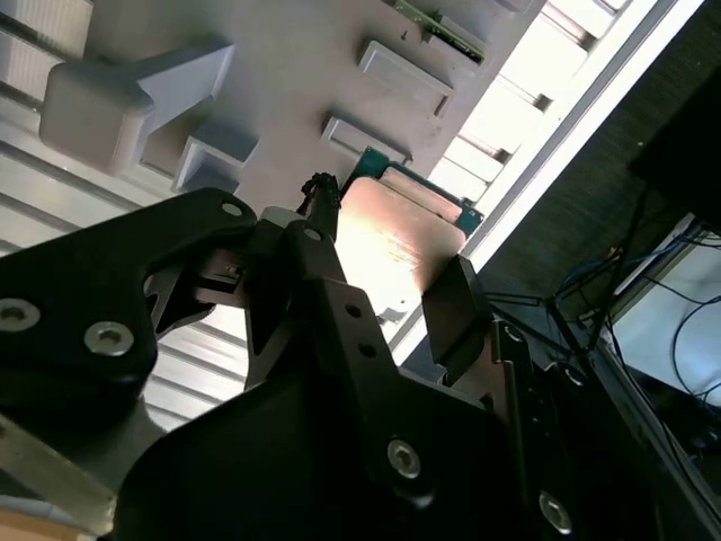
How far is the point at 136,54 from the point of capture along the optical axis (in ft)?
0.851

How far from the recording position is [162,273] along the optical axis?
92 millimetres

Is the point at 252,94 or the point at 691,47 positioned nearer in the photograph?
the point at 252,94

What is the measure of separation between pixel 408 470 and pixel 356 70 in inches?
9.70

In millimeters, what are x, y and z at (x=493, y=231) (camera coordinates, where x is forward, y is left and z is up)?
(324, -98, 26)

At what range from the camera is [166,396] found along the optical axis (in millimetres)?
417

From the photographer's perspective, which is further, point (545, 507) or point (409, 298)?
point (409, 298)

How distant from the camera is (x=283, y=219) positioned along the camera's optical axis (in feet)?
0.401

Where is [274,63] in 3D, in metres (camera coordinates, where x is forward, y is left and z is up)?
(0.261, 0.050, 0.119)

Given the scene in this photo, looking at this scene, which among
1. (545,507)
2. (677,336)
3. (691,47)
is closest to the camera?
(545,507)

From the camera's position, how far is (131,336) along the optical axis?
2.68 inches

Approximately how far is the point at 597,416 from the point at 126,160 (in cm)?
15.9

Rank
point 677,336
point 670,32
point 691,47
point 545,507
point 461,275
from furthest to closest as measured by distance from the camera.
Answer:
point 677,336 > point 691,47 > point 670,32 > point 461,275 > point 545,507

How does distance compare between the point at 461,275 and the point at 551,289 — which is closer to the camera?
the point at 461,275

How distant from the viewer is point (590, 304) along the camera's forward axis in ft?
4.236

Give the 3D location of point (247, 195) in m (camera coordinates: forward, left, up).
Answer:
(0.305, 0.076, 0.049)

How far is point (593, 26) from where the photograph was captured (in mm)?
255

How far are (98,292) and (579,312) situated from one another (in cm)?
143.7

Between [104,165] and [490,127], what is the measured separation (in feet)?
0.739

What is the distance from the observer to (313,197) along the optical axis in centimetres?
13.9

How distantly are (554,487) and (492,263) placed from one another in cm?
129.4

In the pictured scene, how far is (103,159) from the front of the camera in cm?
14.9

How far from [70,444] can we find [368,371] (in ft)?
0.147
